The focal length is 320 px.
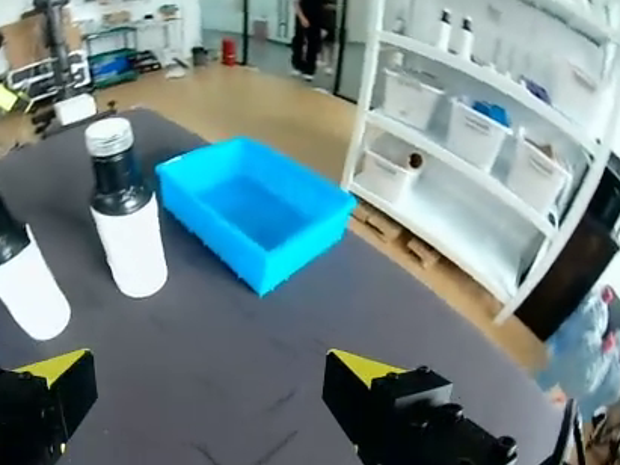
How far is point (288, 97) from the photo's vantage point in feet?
10.525

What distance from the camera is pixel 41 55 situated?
7.002 feet

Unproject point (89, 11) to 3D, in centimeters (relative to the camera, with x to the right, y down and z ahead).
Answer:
(-254.5, -297.3, 263.5)

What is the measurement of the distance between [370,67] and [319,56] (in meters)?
2.398

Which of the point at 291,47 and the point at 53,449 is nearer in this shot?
the point at 53,449

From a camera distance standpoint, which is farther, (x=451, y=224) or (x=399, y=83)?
(x=451, y=224)

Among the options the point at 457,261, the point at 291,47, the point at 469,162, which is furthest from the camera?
the point at 291,47

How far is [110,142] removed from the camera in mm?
208

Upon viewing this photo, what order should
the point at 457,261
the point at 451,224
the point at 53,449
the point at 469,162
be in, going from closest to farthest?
the point at 53,449 < the point at 469,162 < the point at 457,261 < the point at 451,224

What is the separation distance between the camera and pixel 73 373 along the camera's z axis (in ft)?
0.248

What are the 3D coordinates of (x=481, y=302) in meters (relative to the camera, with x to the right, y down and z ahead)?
(0.922, 0.339, 1.468)

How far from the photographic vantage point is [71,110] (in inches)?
71.45

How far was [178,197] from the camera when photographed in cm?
39.1

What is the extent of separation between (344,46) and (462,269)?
2.736 m

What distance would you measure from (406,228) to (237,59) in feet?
12.025

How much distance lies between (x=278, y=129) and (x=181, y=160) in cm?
225.6

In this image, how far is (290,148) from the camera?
232.0 centimetres

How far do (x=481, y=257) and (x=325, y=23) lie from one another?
9.538ft

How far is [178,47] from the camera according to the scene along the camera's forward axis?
3909 millimetres

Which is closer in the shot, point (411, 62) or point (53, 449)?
point (53, 449)

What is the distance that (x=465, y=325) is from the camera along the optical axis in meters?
0.391

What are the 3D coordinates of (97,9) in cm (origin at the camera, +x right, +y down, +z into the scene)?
(-247.8, -301.9, 270.7)

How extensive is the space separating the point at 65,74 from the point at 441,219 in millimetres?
2754
